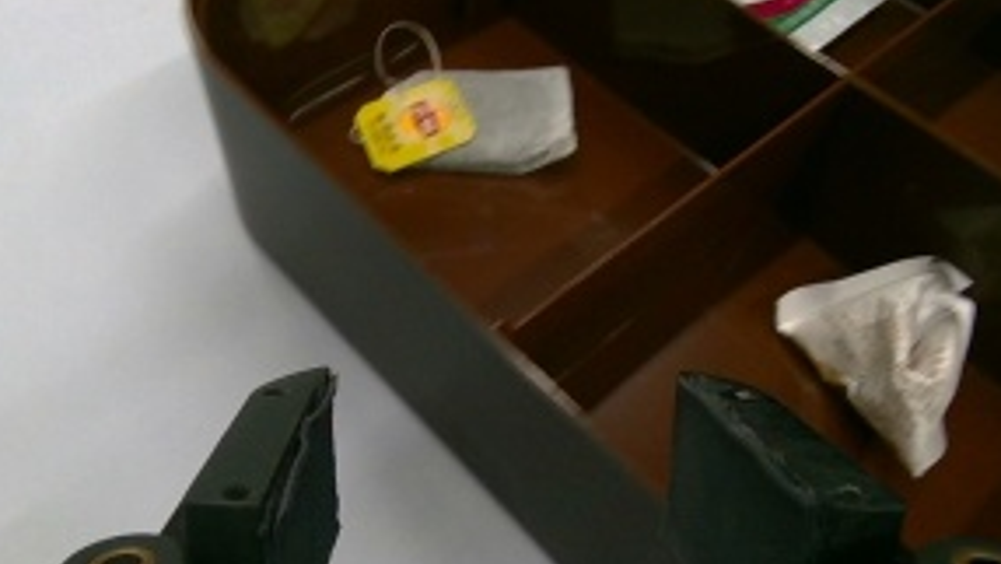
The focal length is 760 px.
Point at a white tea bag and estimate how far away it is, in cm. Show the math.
Position in the image: (876, 327)
Edge pixels: (848, 390), (968, 276)
Size in pixels = √((968 - 848)² + (390 - 276)²) = 166 px
Physical size ≈ 4.4 cm
Distance from the camera = focal length · physical size / size in pixels = 760 · 4.4 / 166 = 20.1 cm
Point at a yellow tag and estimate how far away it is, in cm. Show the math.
Position in the image: (414, 124)
Edge pixels: (366, 143), (463, 103)
Size in pixels = √((463 - 366)² + (143 - 103)²) = 105 px
Physical size ≈ 3.2 cm
Distance from the camera = focal length · physical size / size in pixels = 760 · 3.2 / 105 = 23.2 cm
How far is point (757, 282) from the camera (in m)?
0.22
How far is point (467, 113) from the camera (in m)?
0.23
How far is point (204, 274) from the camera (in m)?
0.21
